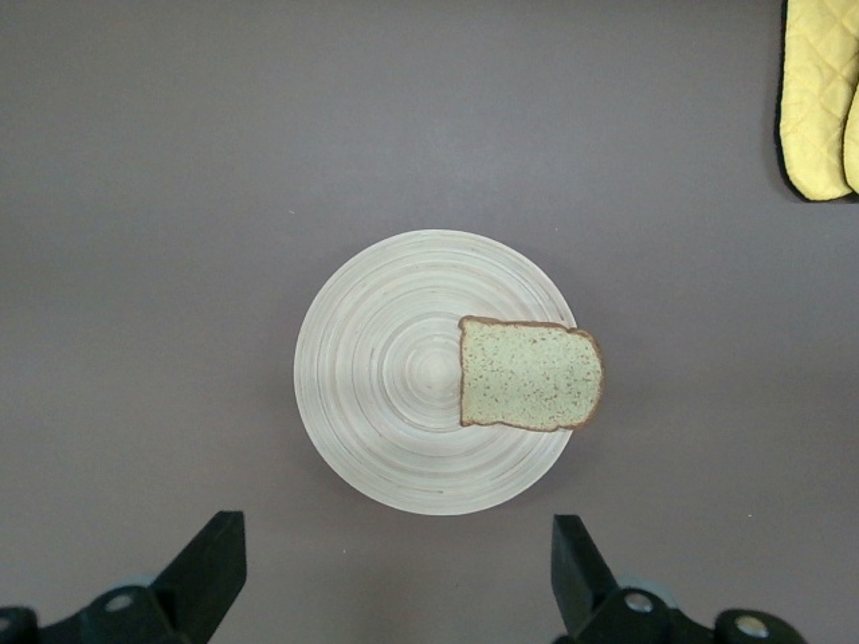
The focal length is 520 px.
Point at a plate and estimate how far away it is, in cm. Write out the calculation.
Location: (377, 352)
Opposite edges: (426, 514), (440, 231)
Size in pixels = sqrt((440 - 426)^2 + (514 - 231)^2) = 283 px
Real size: about 29.8 cm
Depth = focal length * real size / size in pixels = 520 * 29.8 / 283 = 54.8 cm
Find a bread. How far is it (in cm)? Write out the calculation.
Location: (532, 374)
Opposite edges: (463, 370), (603, 380)
Size in pixels = sqrt((603 - 463)^2 + (380 - 370)^2) = 140 px
Real size: about 13.9 cm
Depth = focal length * real size / size in pixels = 520 * 13.9 / 140 = 51.6 cm
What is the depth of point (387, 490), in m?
0.559
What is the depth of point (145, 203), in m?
0.559
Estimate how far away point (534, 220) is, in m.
0.546
